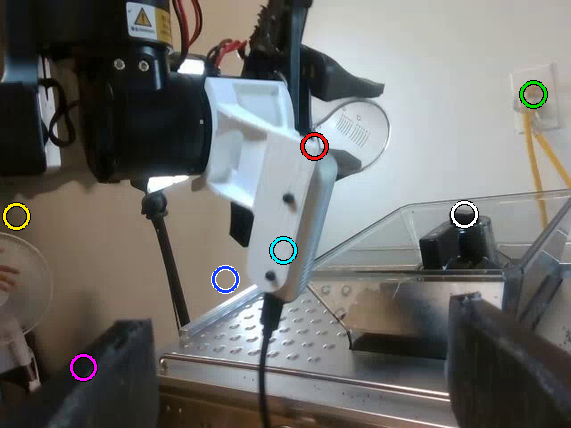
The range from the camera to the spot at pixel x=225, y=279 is 62 in.
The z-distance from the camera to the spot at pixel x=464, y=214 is 15 in.
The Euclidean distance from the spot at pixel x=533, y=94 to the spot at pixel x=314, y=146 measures 33 in.
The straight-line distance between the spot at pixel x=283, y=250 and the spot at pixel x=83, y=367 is 7 in.
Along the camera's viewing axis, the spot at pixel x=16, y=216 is 90 in out.
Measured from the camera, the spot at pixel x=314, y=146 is 10 in away.
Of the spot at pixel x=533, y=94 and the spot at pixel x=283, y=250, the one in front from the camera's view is the spot at pixel x=283, y=250.
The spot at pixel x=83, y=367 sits 3 in from the camera.
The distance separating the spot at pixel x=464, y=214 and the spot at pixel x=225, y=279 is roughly 49 in.
